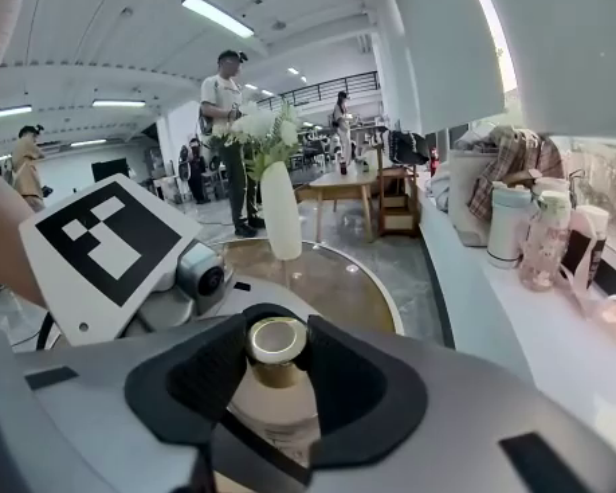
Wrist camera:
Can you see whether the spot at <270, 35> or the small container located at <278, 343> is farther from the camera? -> The spot at <270, 35> is further away.
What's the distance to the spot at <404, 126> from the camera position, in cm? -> Looks like 202.7 cm.
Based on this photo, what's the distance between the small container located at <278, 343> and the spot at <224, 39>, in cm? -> Around 418.4 cm.
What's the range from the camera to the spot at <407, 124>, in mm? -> Looks like 1983 mm.
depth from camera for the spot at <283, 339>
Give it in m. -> I'd say 0.107 m.
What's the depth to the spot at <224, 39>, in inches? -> 83.7 in or so.
